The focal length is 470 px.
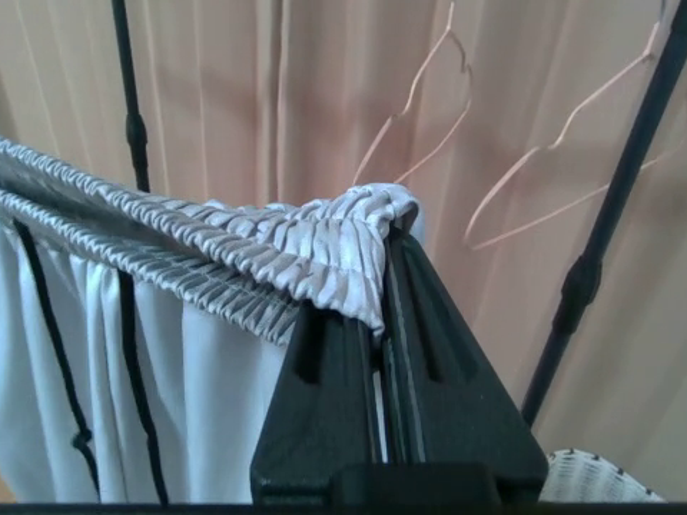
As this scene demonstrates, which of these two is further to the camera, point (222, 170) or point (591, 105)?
point (222, 170)

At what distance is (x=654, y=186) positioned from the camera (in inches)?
29.25

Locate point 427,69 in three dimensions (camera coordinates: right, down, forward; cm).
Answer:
(14.2, -32.0, 79.3)

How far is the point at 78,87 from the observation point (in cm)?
116.2

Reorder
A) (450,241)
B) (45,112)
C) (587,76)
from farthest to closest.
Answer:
1. (45,112)
2. (450,241)
3. (587,76)

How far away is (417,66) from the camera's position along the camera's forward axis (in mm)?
797

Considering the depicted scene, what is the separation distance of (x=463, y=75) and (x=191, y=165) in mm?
680

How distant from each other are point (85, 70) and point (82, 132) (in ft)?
0.59

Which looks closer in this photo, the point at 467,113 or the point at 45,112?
the point at 467,113

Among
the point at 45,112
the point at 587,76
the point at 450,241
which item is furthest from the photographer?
the point at 45,112

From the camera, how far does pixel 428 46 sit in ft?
2.55

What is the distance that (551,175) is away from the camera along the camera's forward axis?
789 millimetres

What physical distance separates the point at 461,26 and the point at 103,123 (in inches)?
36.11

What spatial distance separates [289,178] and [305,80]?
8.33 inches

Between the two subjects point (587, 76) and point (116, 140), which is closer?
point (587, 76)

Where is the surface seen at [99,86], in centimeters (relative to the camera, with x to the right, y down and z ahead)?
(-59.9, -42.0, 112.4)

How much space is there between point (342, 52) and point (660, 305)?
72.4cm

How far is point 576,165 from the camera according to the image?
0.77 metres

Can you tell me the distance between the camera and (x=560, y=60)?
70.7 cm

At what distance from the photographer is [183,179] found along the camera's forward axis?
1167mm

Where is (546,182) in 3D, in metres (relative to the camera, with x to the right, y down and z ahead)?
(0.344, -0.128, 0.797)

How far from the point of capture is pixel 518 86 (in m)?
0.75

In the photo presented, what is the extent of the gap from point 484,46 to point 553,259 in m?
0.39
